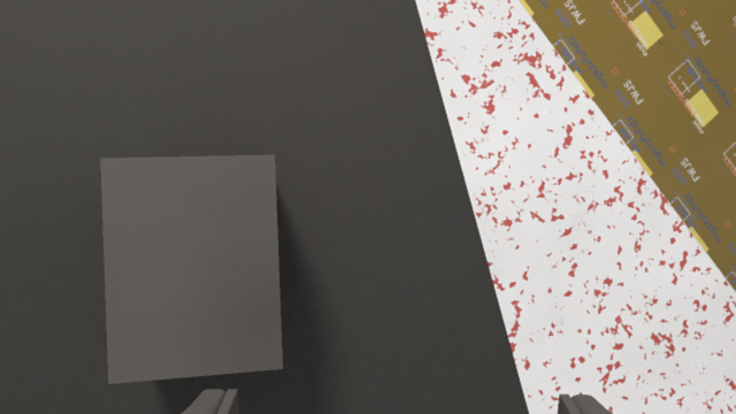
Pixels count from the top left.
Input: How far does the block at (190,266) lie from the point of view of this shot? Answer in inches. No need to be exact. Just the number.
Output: 9
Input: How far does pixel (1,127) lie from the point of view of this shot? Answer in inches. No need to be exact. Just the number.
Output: 11
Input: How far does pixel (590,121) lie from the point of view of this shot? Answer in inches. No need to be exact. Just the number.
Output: 13
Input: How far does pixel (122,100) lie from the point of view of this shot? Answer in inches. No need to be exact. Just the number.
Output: 11
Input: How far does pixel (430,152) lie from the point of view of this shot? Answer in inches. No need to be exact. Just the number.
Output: 12
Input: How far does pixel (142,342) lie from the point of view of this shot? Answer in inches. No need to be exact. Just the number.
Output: 9
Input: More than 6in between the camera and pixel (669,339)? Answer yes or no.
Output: Yes
